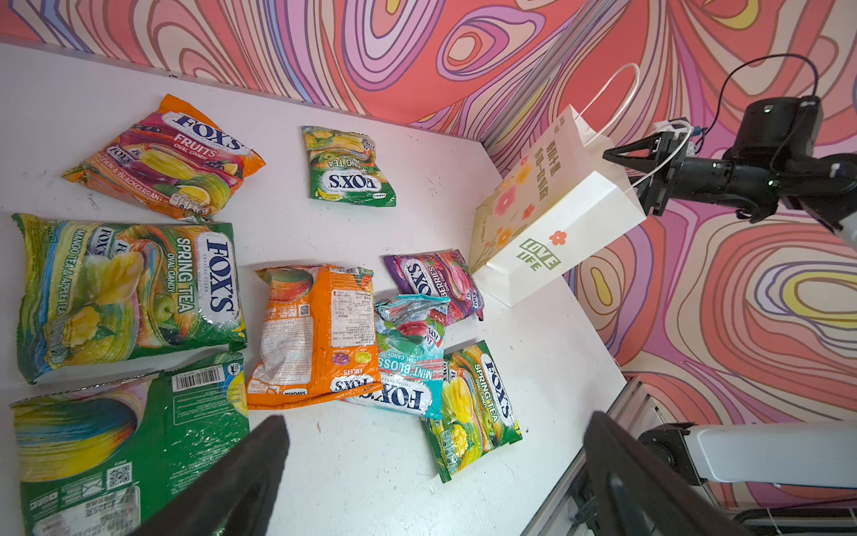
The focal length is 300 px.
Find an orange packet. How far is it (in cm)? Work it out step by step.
Pixel: (319, 347)
Endpoints: (262, 339), (374, 330)
Apparent size = √((374 - 262)² + (339 - 330)²) = 112 px
Actual size ≈ 11.4 cm
Depth = focal length · actual size / apparent size = 300 · 11.4 / 112 = 30.5 cm
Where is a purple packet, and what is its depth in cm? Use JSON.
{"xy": [433, 274], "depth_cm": 46.9}
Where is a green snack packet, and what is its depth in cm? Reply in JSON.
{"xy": [477, 425], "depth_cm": 38.6}
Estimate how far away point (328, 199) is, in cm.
45.7
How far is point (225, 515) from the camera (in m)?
0.074
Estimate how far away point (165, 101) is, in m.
0.378
